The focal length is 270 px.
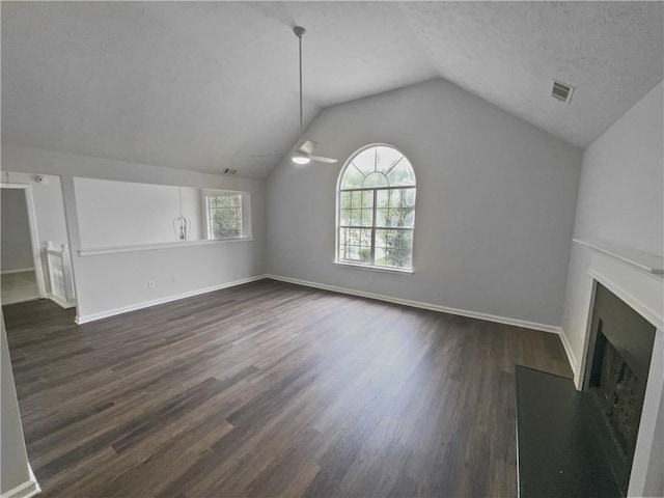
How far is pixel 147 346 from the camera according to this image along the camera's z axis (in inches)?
129

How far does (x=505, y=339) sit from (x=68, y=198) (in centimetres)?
610

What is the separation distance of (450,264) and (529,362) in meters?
1.73

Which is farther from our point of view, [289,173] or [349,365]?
[289,173]

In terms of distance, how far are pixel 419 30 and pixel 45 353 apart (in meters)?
5.28

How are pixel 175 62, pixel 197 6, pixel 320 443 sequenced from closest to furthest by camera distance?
pixel 320 443
pixel 197 6
pixel 175 62

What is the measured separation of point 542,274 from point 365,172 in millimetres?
3160

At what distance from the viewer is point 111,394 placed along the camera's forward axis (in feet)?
7.86

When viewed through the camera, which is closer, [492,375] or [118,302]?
[492,375]

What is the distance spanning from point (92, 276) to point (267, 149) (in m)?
3.62

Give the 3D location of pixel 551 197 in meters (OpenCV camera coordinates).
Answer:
(2.86, -0.67, 3.58)

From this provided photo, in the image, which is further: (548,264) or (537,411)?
(548,264)

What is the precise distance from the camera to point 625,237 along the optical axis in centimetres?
189

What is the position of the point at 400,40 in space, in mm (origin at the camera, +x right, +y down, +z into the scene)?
(795, -2395, 3166)

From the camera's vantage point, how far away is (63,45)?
262 cm

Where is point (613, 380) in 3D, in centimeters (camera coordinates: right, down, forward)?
(196, 91, 191)

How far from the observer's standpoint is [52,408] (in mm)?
2232

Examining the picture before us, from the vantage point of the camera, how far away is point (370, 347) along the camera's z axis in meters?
3.28

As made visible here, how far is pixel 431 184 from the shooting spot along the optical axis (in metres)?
4.40

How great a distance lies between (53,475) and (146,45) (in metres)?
3.72

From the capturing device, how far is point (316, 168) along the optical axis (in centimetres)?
558

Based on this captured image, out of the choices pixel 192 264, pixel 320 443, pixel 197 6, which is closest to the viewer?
pixel 320 443

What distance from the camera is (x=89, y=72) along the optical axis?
9.60 feet
